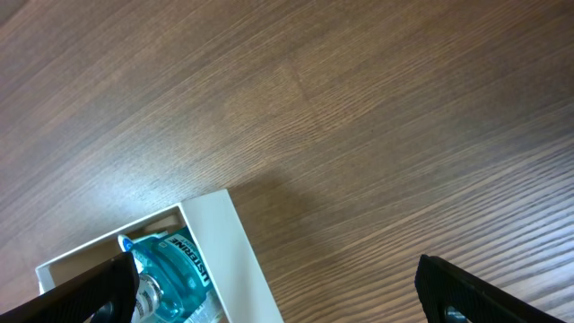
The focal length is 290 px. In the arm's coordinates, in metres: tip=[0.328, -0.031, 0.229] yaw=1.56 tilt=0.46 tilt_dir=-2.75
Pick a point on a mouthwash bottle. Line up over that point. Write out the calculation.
Mouthwash bottle: pixel (170, 268)
Going straight down, the gripper lands at: (325, 189)
Error right in the image ≈ -0.118 m
Error up in the image ≈ -0.056 m
Image right, in the arm's axes = (cos(yaw), sin(yaw)) = (cos(1.56), sin(1.56)) = (0.011, 1.000)
Image up, in the arm's axes = (-sin(yaw), cos(yaw)) = (-1.000, 0.011)
Move = error right · image right + error up · image up = -0.118 · (0.011, 1.000) + (-0.056) · (-1.000, 0.011) = (0.055, -0.119) m
Target = tip + move = (0.328, -0.031) + (0.055, -0.119) = (0.383, -0.150) m
Distance to move = √(0.055² + (-0.119)²) = 0.131 m
Already lined up (within 0.02 m)? 0.131 ≥ 0.02, so no
